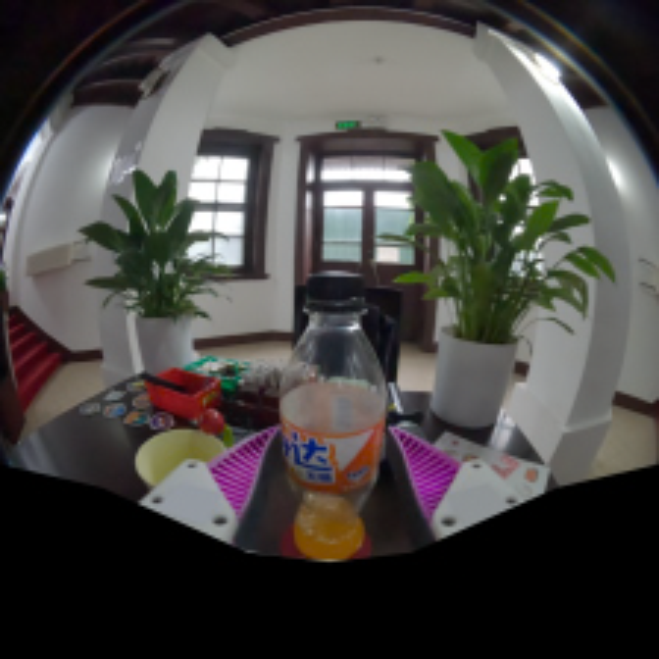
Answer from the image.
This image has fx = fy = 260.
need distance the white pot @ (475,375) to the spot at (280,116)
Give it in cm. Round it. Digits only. 397
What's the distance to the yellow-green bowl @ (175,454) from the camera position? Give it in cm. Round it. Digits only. 21
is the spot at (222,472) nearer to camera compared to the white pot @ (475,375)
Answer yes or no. yes
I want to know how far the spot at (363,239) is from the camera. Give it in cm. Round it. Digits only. 340
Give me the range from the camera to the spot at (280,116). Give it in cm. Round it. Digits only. 265
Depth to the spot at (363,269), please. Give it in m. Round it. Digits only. 3.49
